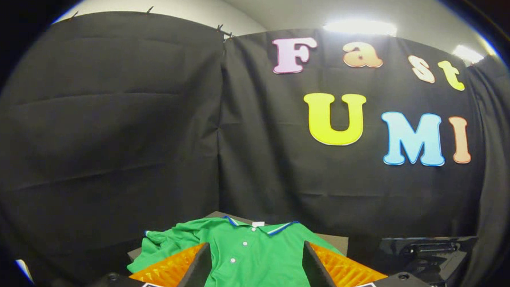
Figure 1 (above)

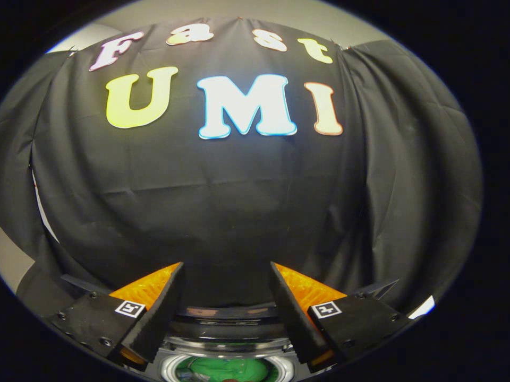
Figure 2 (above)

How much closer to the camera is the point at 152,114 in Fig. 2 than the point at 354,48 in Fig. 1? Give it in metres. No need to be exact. 0.36
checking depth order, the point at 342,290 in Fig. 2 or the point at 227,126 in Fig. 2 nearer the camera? point at 227,126 in Fig. 2
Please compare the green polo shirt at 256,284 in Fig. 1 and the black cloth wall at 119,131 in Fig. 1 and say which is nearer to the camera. green polo shirt
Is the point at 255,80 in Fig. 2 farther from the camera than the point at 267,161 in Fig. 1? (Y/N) N
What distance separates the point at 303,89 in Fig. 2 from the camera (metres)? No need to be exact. 0.62
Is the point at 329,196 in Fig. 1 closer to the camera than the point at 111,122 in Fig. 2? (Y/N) N
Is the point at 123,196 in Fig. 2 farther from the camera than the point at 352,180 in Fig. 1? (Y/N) N
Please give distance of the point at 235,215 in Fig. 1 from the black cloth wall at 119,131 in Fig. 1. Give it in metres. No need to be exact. 0.79
